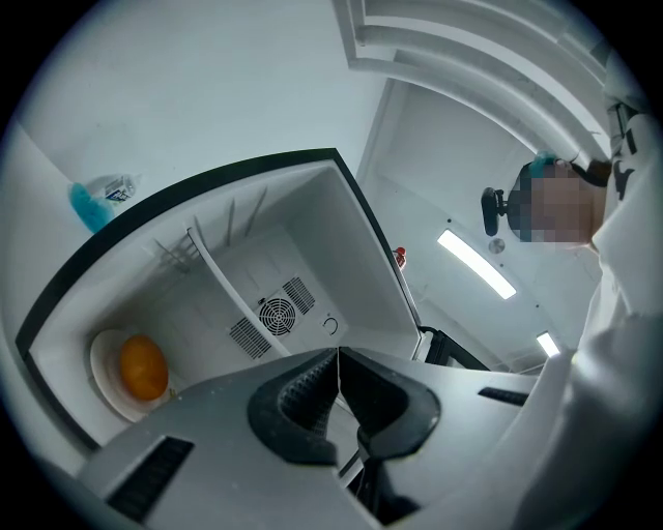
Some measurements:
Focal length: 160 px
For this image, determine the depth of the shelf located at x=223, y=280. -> 0.13 metres
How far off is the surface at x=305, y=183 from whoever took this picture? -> 0.21 metres
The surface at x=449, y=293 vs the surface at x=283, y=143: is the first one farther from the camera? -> yes
